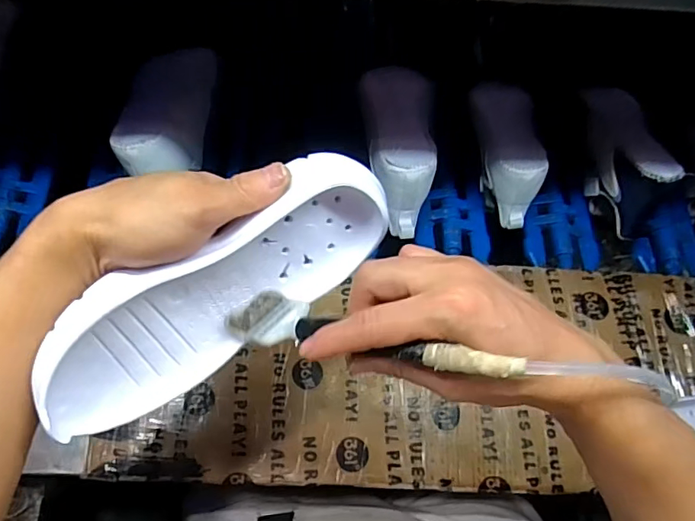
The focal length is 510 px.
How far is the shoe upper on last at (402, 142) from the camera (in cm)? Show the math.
Endpoints: (393, 67), (413, 237)
Real span ≈ 20.3 cm
Span in pixels = √((413 - 393)² + (237 - 67)²) = 171 px
Depth = focal length · real span / span in pixels = 510 · 20.3 / 171 = 60.5 cm
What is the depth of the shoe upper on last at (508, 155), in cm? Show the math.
Endpoints: (490, 82), (521, 228)
Real span ≈ 18.7 cm
Span in pixels = √((521 - 490)² + (228 - 82)²) = 149 px
Depth = focal length · real span / span in pixels = 510 · 18.7 / 149 = 64.0 cm
